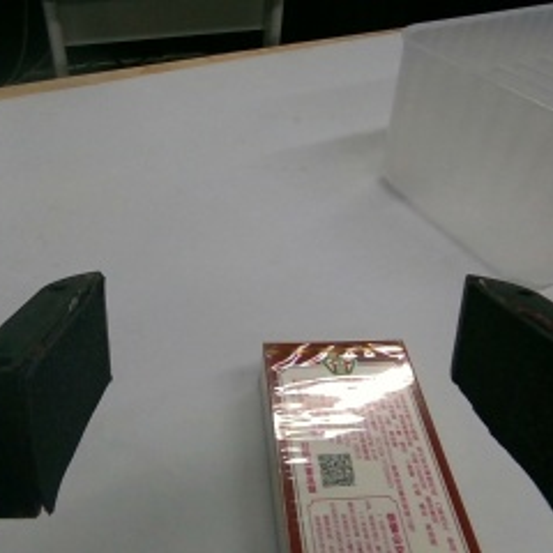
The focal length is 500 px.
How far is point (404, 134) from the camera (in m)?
0.293
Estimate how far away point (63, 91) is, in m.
0.405
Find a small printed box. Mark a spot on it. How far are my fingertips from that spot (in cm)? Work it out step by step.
Where the fingertips would meet: at (275, 310), depth ≈ 11.4 cm
Small printed box: at (367, 496), depth ≈ 15.9 cm
Ahead = object depth - fingertip depth = 15.9 - 11.4 = 4.5 cm
Right of the fingertips ≈ 3.3 cm
Down from the fingertips ≈ 6.2 cm
Straight-line distance = √(ahead² + right² + down²) = √(4.5² + 3.3² + 6.2²) = 8.3 cm
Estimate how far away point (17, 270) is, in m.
0.258
